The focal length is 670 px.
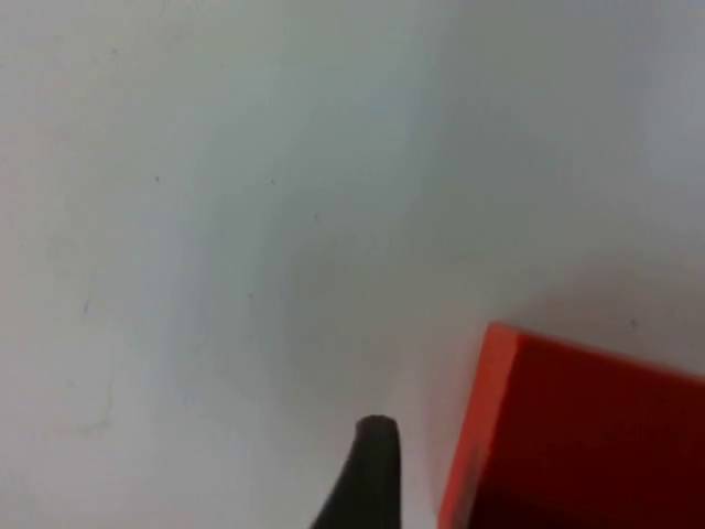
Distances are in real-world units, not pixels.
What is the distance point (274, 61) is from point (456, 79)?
0.044 m

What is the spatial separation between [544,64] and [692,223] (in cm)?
4.9

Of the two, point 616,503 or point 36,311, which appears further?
point 36,311

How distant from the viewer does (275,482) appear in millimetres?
158

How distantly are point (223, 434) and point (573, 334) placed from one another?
85 millimetres

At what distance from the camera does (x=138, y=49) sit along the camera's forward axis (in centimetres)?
17.0

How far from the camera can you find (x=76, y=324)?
166 millimetres

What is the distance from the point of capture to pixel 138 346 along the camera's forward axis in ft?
0.538

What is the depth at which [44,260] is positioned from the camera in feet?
0.552

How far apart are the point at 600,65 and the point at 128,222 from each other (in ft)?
0.388

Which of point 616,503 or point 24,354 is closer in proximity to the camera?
point 616,503

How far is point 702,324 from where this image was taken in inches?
5.89

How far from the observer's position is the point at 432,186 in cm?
15.9

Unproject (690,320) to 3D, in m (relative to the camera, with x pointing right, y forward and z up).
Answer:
(0.075, 0.150, -0.008)

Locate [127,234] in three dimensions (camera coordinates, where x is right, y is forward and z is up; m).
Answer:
(-0.055, 0.166, 0.012)

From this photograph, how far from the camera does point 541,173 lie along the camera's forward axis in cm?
15.6
